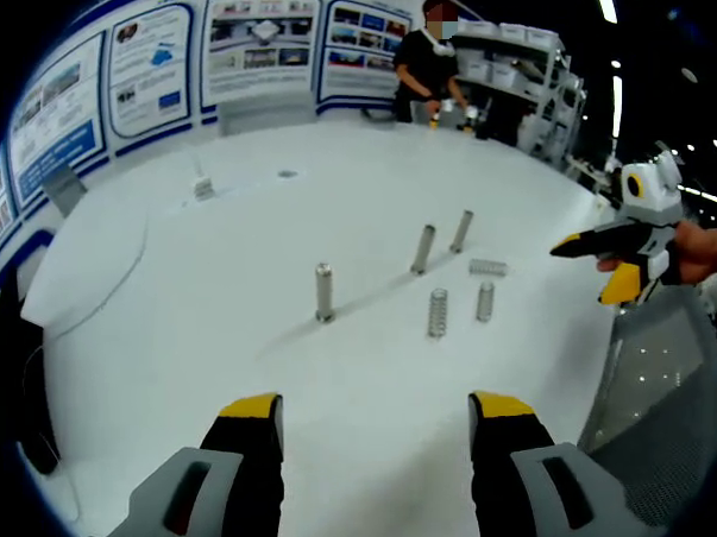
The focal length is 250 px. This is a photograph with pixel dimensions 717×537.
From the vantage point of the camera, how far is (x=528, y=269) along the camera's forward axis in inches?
12.06

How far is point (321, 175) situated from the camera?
472mm

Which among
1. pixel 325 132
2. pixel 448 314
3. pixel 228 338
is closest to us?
pixel 228 338

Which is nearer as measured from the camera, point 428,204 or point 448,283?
point 448,283

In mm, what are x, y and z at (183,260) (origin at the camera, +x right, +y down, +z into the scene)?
(-218, -12, 261)

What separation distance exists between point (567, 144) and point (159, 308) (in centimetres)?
378.3

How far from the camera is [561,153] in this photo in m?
2.158

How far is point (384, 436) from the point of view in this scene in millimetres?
146

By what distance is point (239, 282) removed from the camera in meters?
0.245

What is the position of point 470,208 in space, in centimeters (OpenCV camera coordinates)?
(20.5, -11.3, 42.7)

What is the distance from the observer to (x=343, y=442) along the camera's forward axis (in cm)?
14.1

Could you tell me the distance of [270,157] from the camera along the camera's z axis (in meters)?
0.554

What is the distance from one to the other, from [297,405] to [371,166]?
50.3cm

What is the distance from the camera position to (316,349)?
197mm

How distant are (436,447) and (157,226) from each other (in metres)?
0.467

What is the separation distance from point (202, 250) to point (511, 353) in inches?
14.55

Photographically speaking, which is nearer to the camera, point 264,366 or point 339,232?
point 264,366

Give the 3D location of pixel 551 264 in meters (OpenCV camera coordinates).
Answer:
(0.312, -0.010, 0.324)

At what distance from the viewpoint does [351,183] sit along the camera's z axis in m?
0.448

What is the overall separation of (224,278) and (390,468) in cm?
23.7

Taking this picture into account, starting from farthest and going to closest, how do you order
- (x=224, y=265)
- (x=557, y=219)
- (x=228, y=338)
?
1. (x=557, y=219)
2. (x=224, y=265)
3. (x=228, y=338)

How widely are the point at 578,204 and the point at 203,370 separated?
3.674 ft

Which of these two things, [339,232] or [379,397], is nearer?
[379,397]
